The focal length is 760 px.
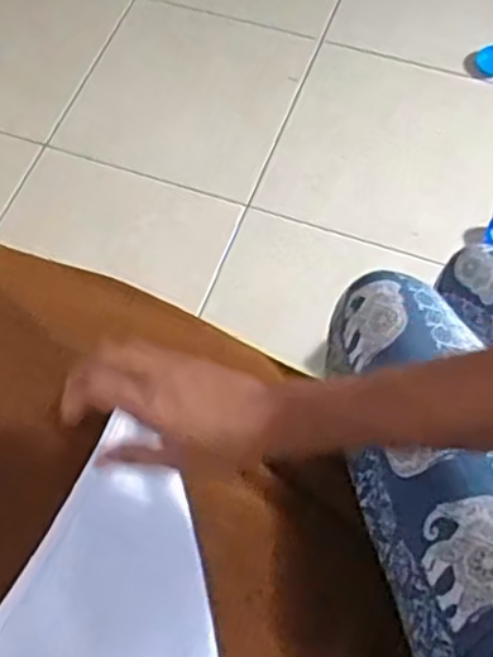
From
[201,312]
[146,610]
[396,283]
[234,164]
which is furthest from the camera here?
[234,164]

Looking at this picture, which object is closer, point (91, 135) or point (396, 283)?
point (396, 283)

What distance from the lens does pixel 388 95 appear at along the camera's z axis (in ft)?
4.42

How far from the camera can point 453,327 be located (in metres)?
0.59

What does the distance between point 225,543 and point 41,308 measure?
0.23m

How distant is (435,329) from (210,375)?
19.9 centimetres

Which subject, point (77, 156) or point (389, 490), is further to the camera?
point (77, 156)

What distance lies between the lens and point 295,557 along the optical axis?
559 mm

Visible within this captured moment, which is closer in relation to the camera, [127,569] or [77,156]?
[127,569]

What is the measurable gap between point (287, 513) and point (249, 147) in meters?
0.96

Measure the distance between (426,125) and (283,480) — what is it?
0.94 metres

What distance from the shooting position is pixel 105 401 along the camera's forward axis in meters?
0.48

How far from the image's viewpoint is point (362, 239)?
1281 mm

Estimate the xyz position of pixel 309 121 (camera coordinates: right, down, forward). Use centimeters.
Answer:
(11.1, -36.7, 131.6)

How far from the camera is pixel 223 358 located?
62.0cm

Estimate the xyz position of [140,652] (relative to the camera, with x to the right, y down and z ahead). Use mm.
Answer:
(-66, 203, 504)

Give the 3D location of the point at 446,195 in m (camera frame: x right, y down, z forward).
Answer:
(0.345, -0.229, 1.279)

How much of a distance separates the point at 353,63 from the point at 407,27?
0.34 metres

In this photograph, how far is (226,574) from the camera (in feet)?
1.75

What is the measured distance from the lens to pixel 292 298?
4.131 feet

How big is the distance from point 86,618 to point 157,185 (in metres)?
0.95

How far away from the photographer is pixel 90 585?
512 millimetres

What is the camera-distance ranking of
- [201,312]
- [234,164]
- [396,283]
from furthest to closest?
[234,164], [201,312], [396,283]
